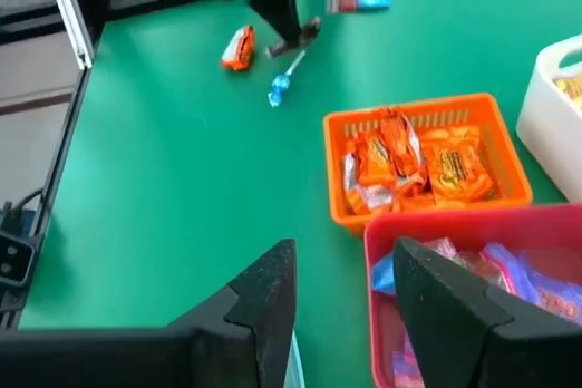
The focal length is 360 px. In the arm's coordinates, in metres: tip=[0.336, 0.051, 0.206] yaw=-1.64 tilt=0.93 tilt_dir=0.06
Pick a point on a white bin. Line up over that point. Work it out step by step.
White bin: at (578, 123)
Going straight down, the gripper lands at: (368, 364)
Gap right in the picture ≈ 0.176 m
Gap up in the picture ≈ 0.156 m
Picture right, in the arm's axes = (cos(yaw), sin(yaw)) = (cos(-1.64), sin(-1.64)) = (-0.069, -0.998)
Picture up, in the arm's axes = (-sin(yaw), cos(yaw)) = (0.998, -0.069)
Move = gap right * picture right + gap up * picture up = 0.176 * (-0.069, -0.998) + 0.156 * (0.998, -0.069) = (0.144, -0.186) m
Target = tip + move = (0.336, 0.051) + (0.144, -0.186) = (0.480, -0.135) m
Length of the move = sqrt(0.144^2 + (-0.186)^2) = 0.235 m
Lined up already (within 0.02 m)? 0.235 >= 0.02, so no
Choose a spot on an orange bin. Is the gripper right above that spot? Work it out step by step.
Orange bin: at (345, 209)
Going straight down, the gripper lands at: (368, 364)
Gap right in the picture ≈ -0.008 m
Gap up in the picture ≈ 0.118 m
Picture right, in the arm's axes = (cos(yaw), sin(yaw)) = (cos(-1.64), sin(-1.64)) = (-0.069, -0.998)
Picture up, in the arm's axes = (-sin(yaw), cos(yaw)) = (0.998, -0.069)
Move = gap right * picture right + gap up * picture up = -0.008 * (-0.069, -0.998) + 0.118 * (0.998, -0.069) = (0.118, 0.000) m
Target = tip + move = (0.336, 0.051) + (0.118, 0.000) = (0.454, 0.051) m
Length of the move = sqrt(0.118^2 + 0.000^2) = 0.118 m
Lined up (within 0.02 m)? 0.118 >= 0.02, so no
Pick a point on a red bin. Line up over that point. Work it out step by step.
Red bin: at (477, 228)
Going straight down, the gripper lands at: (368, 364)
Gap right in the picture ≈ 0.093 m
Gap up in the picture ≈ 0.089 m
Picture right, in the arm's axes = (cos(yaw), sin(yaw)) = (cos(-1.64), sin(-1.64)) = (-0.069, -0.998)
Picture up, in the arm's axes = (-sin(yaw), cos(yaw)) = (0.998, -0.069)
Move = gap right * picture right + gap up * picture up = 0.093 * (-0.069, -0.998) + 0.089 * (0.998, -0.069) = (0.082, -0.099) m
Target = tip + move = (0.336, 0.051) + (0.082, -0.099) = (0.418, -0.048) m
Length of the move = sqrt(0.082^2 + (-0.099)^2) = 0.129 m
Lined up already (within 0.02 m)? 0.129 >= 0.02, so no
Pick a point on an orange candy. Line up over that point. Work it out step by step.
Orange candy: at (239, 47)
Going straight down, the gripper lands at: (368, 364)
Gap right in the picture ≈ -0.132 m
Gap up in the picture ≈ 0.372 m
Picture right, in the arm's axes = (cos(yaw), sin(yaw)) = (cos(-1.64), sin(-1.64)) = (-0.069, -0.998)
Picture up, in the arm's axes = (-sin(yaw), cos(yaw)) = (0.998, -0.069)
Move = gap right * picture right + gap up * picture up = -0.132 * (-0.069, -0.998) + 0.372 * (0.998, -0.069) = (0.380, 0.106) m
Target = tip + move = (0.336, 0.051) + (0.380, 0.106) = (0.716, 0.157) m
Length of the move = sqrt(0.380^2 + 0.106^2) = 0.395 m
Lined up already (within 0.02 m)? 0.395 >= 0.02, so no
